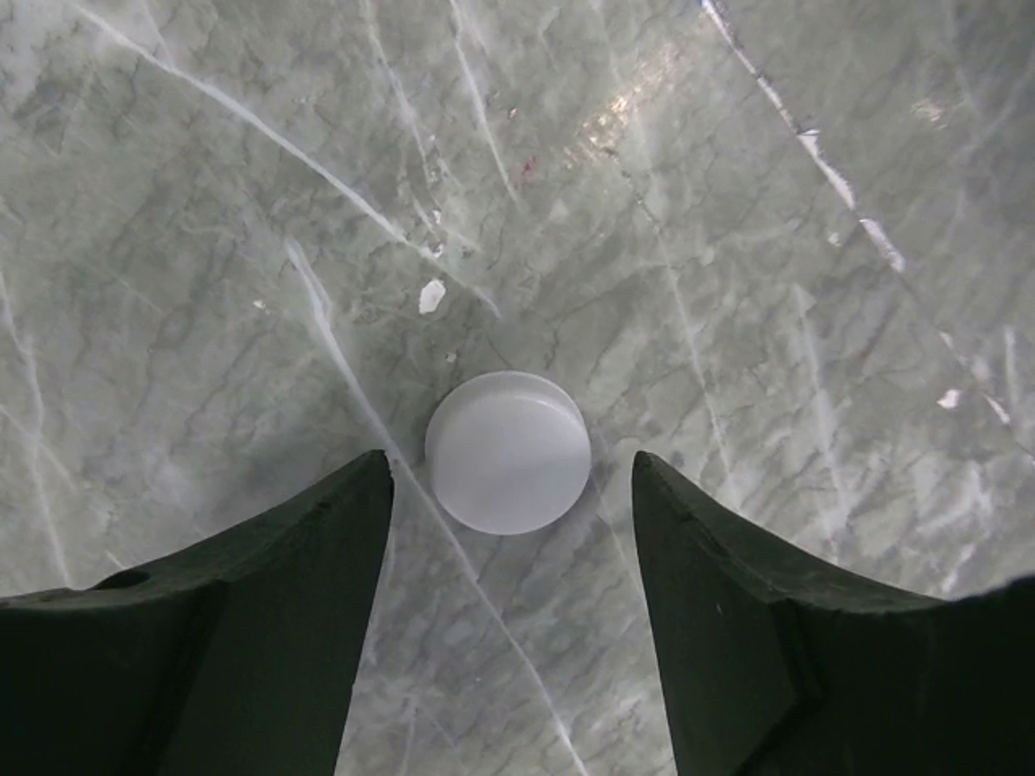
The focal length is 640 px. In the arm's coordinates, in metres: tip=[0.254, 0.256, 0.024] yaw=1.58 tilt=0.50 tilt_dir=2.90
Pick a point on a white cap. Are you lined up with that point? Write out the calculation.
White cap: pixel (508, 440)
Going straight down, the gripper lands at: (504, 449)
Error right in the image ≈ 0.001 m
Error up in the image ≈ 0.002 m
Image right, in the arm's axes = (cos(yaw), sin(yaw)) = (cos(1.58), sin(1.58)) = (-0.009, 1.000)
Image up, in the arm's axes = (-sin(yaw), cos(yaw)) = (-1.000, -0.009)
Move = error right × image right + error up × image up = 0.001 × (-0.009, 1.000) + 0.002 × (-1.000, -0.009) = (-0.002, 0.001) m
Target = tip + move = (0.254, 0.256) + (-0.002, 0.001) = (0.252, 0.257) m
Length of the move = √((-0.002)² + 0.001²) = 0.002 m
Lined up (within 0.02 m)? 0.002 < 0.02, so yes
